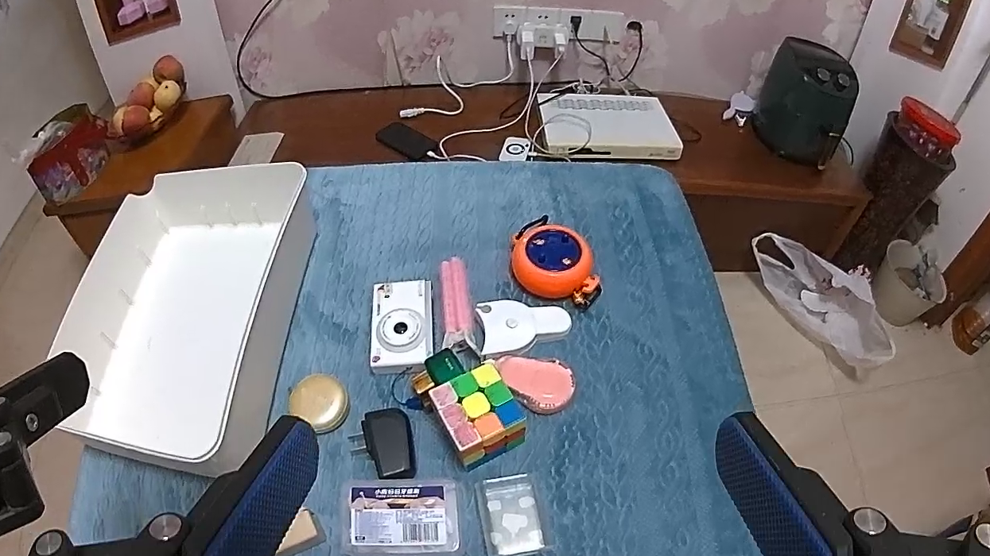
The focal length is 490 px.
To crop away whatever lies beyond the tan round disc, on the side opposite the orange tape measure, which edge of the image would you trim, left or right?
left

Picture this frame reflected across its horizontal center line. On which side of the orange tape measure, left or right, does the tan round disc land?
left

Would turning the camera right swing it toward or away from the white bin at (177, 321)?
away from

